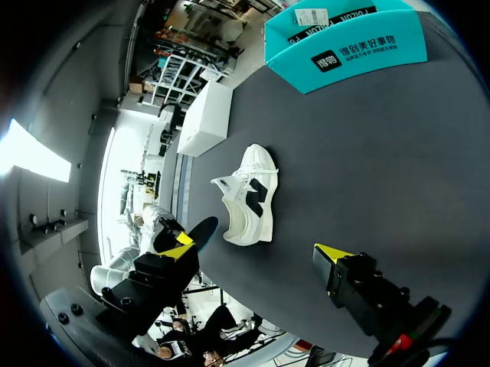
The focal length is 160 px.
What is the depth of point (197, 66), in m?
2.67
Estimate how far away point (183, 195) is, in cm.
116.2
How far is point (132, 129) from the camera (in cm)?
351.7
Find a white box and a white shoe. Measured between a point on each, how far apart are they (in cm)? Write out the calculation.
White box: pixel (204, 128), depth ≈ 62.1 cm
White shoe: pixel (249, 190), depth ≈ 40.6 cm
Offset across the image ≈ 32.8 cm
Depth offset = 62.1 - 40.6 = 21.5 cm
Total distance = sqrt(offset across the image^2 + depth offset^2) = sqrt(32.8^2 + 21.5^2) = 39.2 cm
